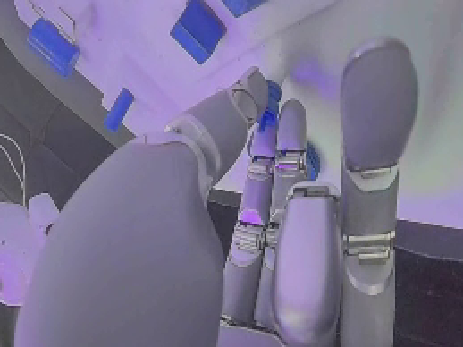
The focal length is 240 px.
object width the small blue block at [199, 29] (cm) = 2.0
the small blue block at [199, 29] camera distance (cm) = 10.6
